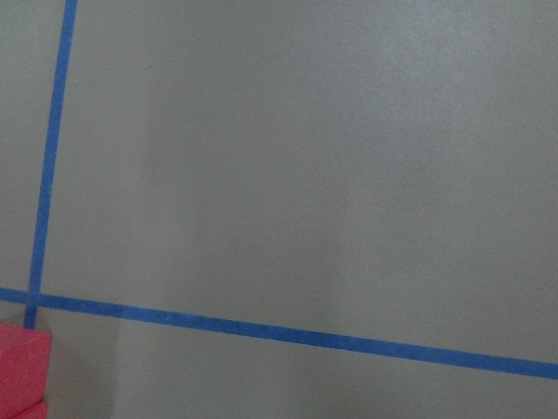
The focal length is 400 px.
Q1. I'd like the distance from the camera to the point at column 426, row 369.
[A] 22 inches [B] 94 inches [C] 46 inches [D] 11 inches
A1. D

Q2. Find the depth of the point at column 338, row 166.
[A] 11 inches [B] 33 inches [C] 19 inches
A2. A

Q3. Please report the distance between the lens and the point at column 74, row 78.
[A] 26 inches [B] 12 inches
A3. B

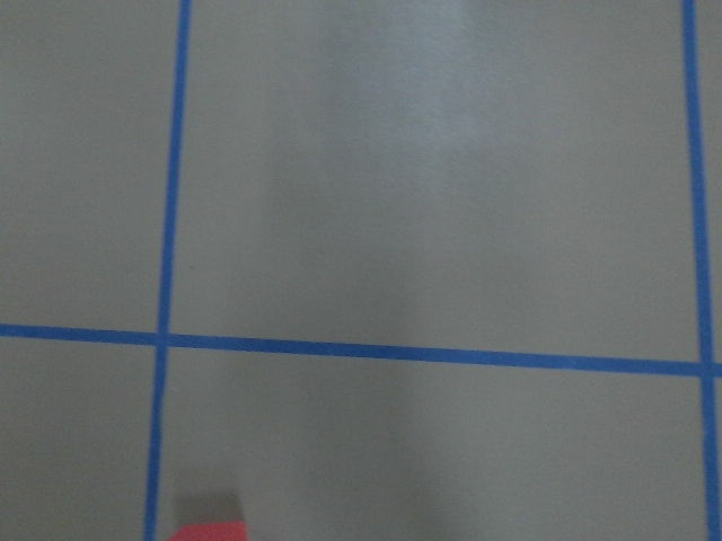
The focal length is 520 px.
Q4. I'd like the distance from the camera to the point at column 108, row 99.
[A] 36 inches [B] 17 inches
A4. B

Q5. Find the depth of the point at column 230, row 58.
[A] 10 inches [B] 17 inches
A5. B

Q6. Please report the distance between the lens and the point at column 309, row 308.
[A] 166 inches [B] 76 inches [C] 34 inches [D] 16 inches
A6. D

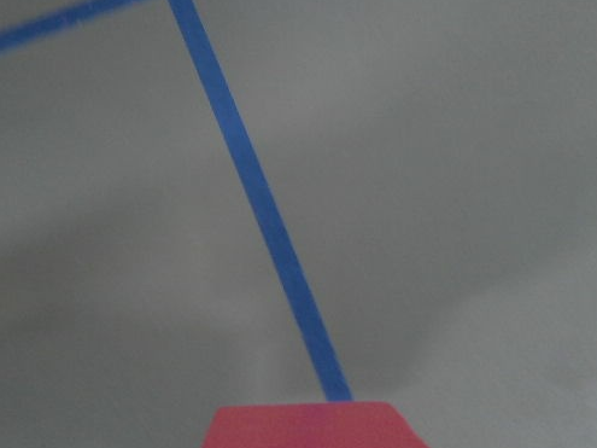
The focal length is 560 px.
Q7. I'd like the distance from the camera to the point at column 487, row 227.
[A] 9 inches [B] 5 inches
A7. A

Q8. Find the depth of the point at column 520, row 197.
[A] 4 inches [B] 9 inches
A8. B

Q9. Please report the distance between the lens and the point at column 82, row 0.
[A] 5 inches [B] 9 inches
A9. B

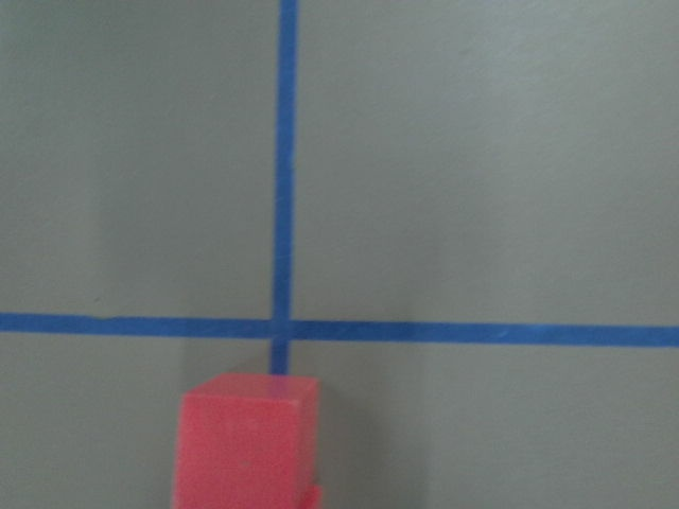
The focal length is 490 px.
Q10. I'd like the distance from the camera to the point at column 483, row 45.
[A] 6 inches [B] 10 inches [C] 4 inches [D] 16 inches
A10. B

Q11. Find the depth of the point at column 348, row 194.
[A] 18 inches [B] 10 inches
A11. B

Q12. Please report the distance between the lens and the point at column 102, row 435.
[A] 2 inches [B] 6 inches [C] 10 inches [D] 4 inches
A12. C

